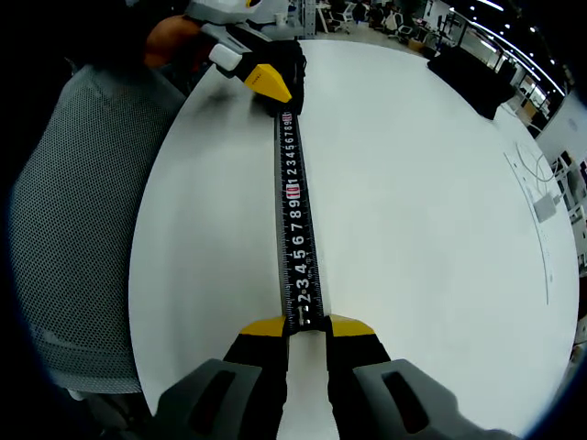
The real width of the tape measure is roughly 2.4 cm.
